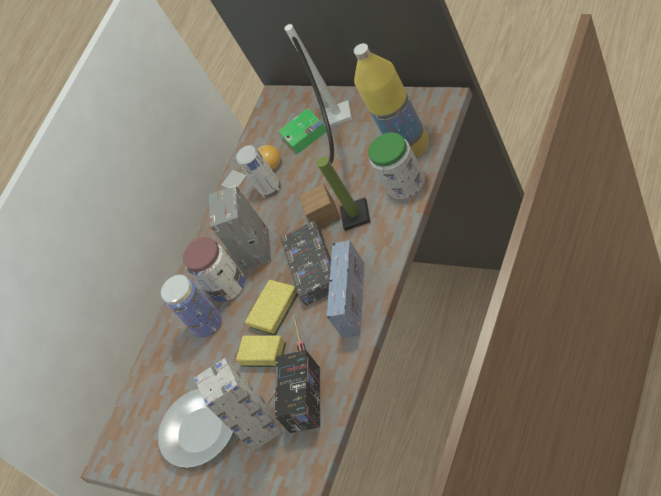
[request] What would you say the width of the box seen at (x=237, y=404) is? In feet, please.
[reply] I'd say 0.3 ft.
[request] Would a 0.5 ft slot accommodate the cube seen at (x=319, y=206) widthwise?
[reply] Yes.
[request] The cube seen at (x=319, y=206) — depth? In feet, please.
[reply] It's about 7.8 ft away.
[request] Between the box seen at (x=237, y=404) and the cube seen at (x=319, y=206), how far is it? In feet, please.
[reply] ~1.7 ft
